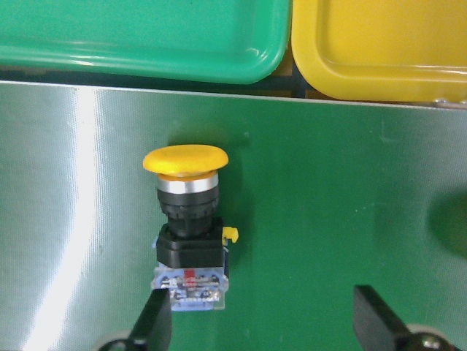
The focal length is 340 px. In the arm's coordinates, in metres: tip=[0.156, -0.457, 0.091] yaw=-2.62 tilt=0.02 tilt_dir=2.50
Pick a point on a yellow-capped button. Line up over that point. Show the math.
Yellow-capped button: pixel (180, 161)
Spot straight below the gripper: (255, 272)
Error right in the image ≈ -0.035 m
Error up in the image ≈ 0.065 m
Image right, in the arm's axes = (cos(yaw), sin(yaw)) = (cos(-2.62), sin(-2.62)) = (-0.867, -0.498)
Image up, in the arm's axes = (-sin(yaw), cos(yaw)) = (0.498, -0.867)
Move = error right × image right + error up × image up = -0.035 × (-0.867, -0.498) + 0.065 × (0.498, -0.867) = (0.063, -0.039) m
New position = tip + move = (0.156, -0.457) + (0.063, -0.039) = (0.219, -0.496) m
Length of the move = √(0.063² + (-0.039)²) = 0.074 m
Already lined up (within 0.02 m)? 0.074 ≥ 0.02, so no
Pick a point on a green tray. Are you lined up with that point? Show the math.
Green tray: pixel (206, 40)
Spot straight below the gripper: (255, 272)
Error right in the image ≈ -0.028 m
Error up in the image ≈ 0.138 m
Image right, in the arm's axes = (cos(yaw), sin(yaw)) = (cos(-2.62), sin(-2.62)) = (-0.867, -0.498)
Image up, in the arm's axes = (-sin(yaw), cos(yaw)) = (0.498, -0.867)
Move = error right × image right + error up × image up = -0.028 × (-0.867, -0.498) + 0.138 × (0.498, -0.867) = (0.093, -0.106) m
New position = tip + move = (0.156, -0.457) + (0.093, -0.106) = (0.249, -0.563) m
Length of the move = √(0.093² + (-0.106)²) = 0.141 m
Lined up (within 0.02 m)? 0.141 ≥ 0.02, so no
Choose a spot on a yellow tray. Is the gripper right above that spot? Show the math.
Yellow tray: pixel (390, 50)
Spot straight below the gripper: (255, 272)
Error right in the image ≈ 0.097 m
Error up in the image ≈ 0.130 m
Image right, in the arm's axes = (cos(yaw), sin(yaw)) = (cos(-2.62), sin(-2.62)) = (-0.867, -0.498)
Image up, in the arm's axes = (-sin(yaw), cos(yaw)) = (0.498, -0.867)
Move = error right × image right + error up × image up = 0.097 × (-0.867, -0.498) + 0.130 × (0.498, -0.867) = (-0.019, -0.161) m
New position = tip + move = (0.156, -0.457) + (-0.019, -0.161) = (0.137, -0.618) m
Length of the move = √((-0.019)² + (-0.161)²) = 0.162 m
Lined up (within 0.02 m)? 0.162 ≥ 0.02, so no
